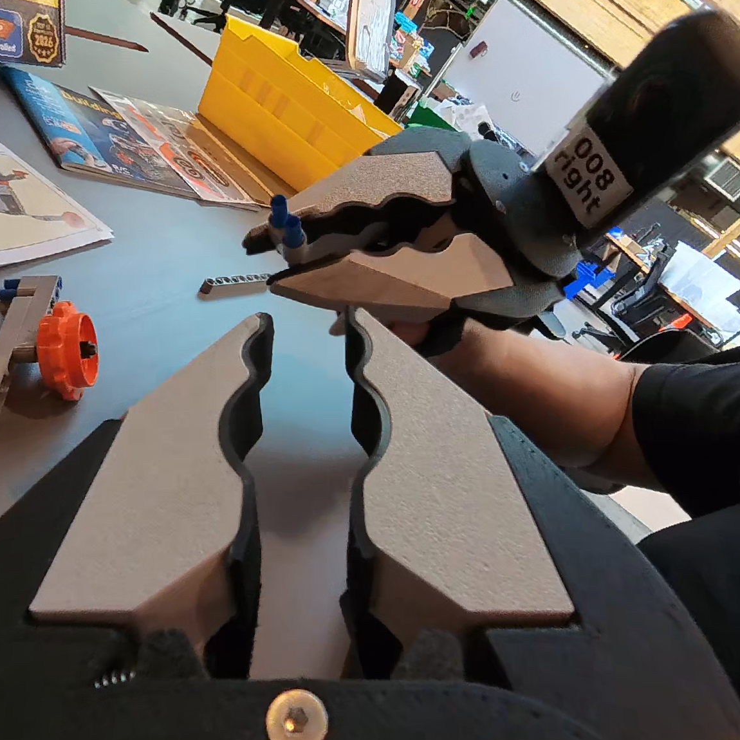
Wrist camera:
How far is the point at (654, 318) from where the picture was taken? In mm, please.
4349
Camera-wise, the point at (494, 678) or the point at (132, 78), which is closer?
point at (494, 678)
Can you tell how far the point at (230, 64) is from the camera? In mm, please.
533
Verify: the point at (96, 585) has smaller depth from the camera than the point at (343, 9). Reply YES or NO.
YES
